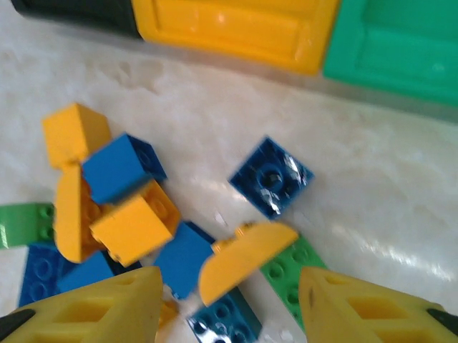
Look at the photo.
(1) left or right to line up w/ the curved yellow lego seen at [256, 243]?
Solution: Right
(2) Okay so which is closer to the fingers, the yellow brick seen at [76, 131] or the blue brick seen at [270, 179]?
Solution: The blue brick
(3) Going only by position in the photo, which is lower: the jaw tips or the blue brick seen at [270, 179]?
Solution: The jaw tips
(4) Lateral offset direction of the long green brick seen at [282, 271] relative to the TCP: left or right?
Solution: Right
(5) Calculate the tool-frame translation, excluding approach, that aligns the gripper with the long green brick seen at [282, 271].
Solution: Right by 29 mm / down by 42 mm
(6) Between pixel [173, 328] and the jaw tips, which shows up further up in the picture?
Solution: The jaw tips
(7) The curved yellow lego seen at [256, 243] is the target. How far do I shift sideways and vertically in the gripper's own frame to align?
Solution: Right by 14 mm / down by 26 mm
